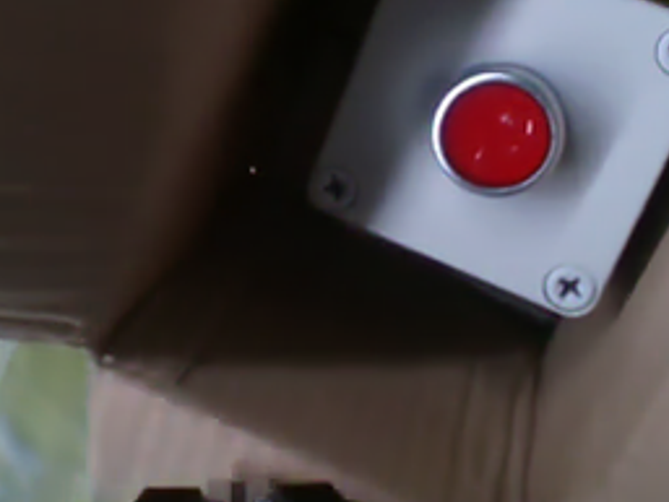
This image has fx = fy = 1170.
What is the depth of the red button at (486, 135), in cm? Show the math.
Actual span: about 2.4 cm
Edges: (438, 135), (553, 135)
Span in pixels = 553 - 438 = 115 px
Distance from the camera = focal length * actual span / span in pixels = 1170 * 2.4 / 115 = 24.4 cm
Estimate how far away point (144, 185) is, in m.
0.235
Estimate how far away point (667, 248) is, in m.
0.250
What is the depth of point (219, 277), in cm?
29.5
